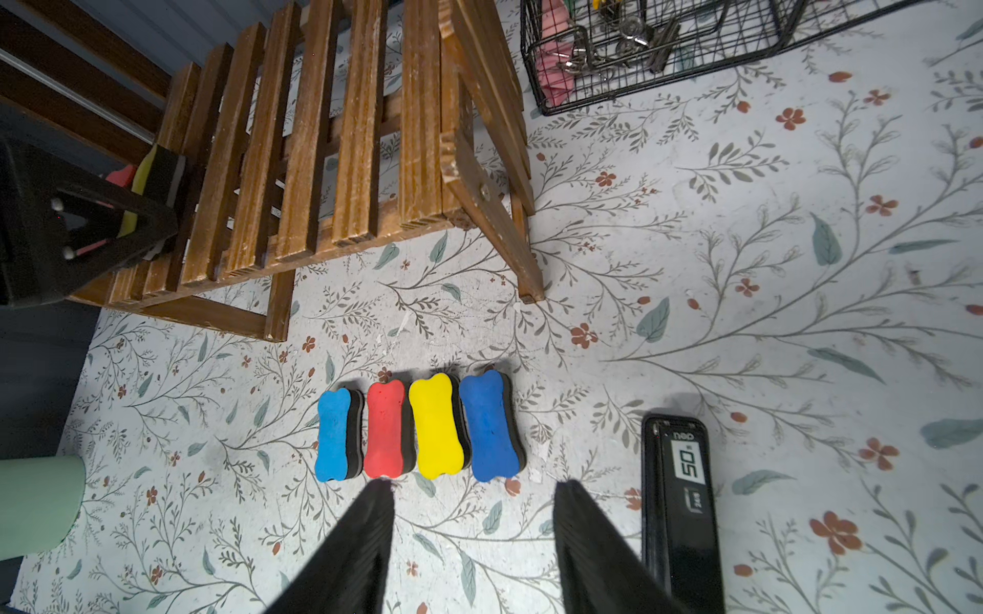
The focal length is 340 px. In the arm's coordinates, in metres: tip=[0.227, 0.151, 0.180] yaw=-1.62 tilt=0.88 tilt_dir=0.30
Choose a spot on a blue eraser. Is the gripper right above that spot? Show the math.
Blue eraser: pixel (496, 457)
Going straight down, the gripper lands at: (572, 459)
Error right in the picture ≈ -0.049 m
Error up in the picture ≈ 0.002 m
Picture right, in the arm's axes = (cos(yaw), sin(yaw)) = (cos(-1.62), sin(-1.62)) = (-0.049, -0.999)
Picture up, in the arm's axes = (-sin(yaw), cos(yaw)) = (0.999, -0.049)
Move = error right · picture right + error up · picture up = -0.049 · (-0.049, -0.999) + 0.002 · (0.999, -0.049) = (0.004, 0.049) m
Target = tip + move = (0.227, 0.151) + (0.004, 0.049) = (0.231, 0.200) m
Distance to move = √(0.004² + 0.049²) = 0.049 m
Lined up (within 0.02 m)? 0.049 ≥ 0.02, so no
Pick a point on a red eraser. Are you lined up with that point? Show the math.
Red eraser: pixel (390, 455)
Going straight down, the gripper lands at: (572, 459)
Error right in the picture ≈ -0.139 m
Error up in the picture ≈ 0.000 m
Picture right, in the arm's axes = (cos(yaw), sin(yaw)) = (cos(-1.62), sin(-1.62)) = (-0.049, -0.999)
Picture up, in the arm's axes = (-sin(yaw), cos(yaw)) = (0.999, -0.049)
Move = error right · picture right + error up · picture up = -0.139 · (-0.049, -0.999) + 0.000 · (0.999, -0.049) = (0.007, 0.139) m
Target = tip + move = (0.227, 0.151) + (0.007, 0.139) = (0.234, 0.290) m
Distance to move = √(0.007² + 0.139²) = 0.139 m
Lined up (within 0.02 m)? 0.139 ≥ 0.02, so no
